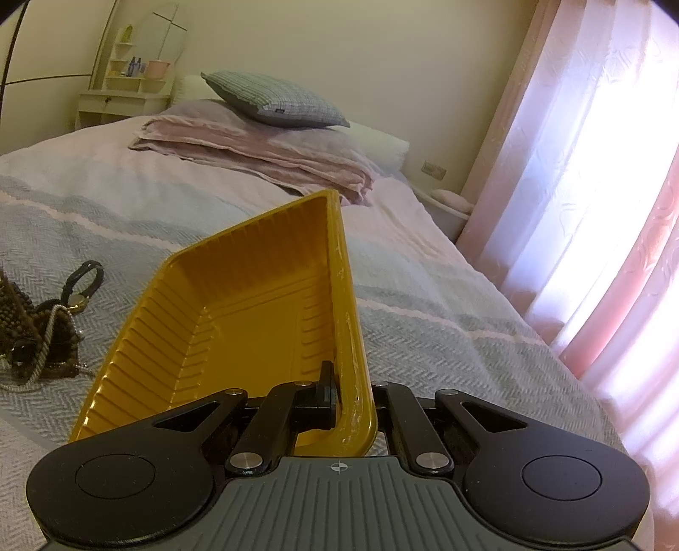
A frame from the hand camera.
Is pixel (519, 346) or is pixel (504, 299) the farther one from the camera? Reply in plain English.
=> Depth comparison of pixel (519, 346) and pixel (504, 299): the farther is pixel (504, 299).
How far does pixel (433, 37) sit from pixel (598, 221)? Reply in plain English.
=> distance from pixel (598, 221) to pixel (433, 37) is roughly 154.4 cm
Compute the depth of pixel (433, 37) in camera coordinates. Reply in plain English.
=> Along the camera's viewing axis, pixel (433, 37) is 149.2 cm out.
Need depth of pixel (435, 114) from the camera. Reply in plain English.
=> As far as I can tell, pixel (435, 114) is 179.1 cm from the camera.
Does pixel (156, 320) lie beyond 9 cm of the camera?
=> Yes
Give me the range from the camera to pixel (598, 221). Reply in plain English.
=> The camera depth at pixel (598, 221) is 91.7 cm.
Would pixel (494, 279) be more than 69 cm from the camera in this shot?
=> Yes
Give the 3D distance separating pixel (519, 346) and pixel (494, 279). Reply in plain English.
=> The vector from pixel (519, 346) to pixel (494, 279) has a length of 115.0 cm.
